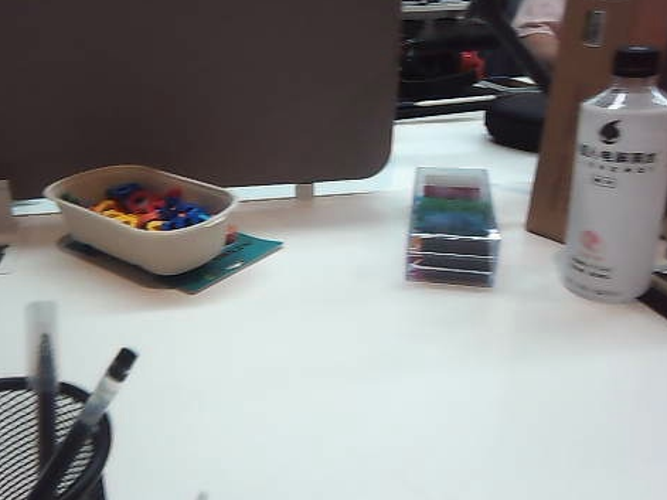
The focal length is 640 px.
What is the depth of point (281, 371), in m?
0.437
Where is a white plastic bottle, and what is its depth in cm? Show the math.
Position in the image: (618, 182)
Endpoints: (599, 300), (641, 46)
Apparent size = sqrt((641 - 599)^2 + (300 - 46)^2) = 257 px
Physical size ≈ 19.0 cm
Distance from the camera = focal length * physical size / apparent size = 640 * 19.0 / 257 = 47.3 cm
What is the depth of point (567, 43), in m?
0.572
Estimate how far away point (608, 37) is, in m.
0.535
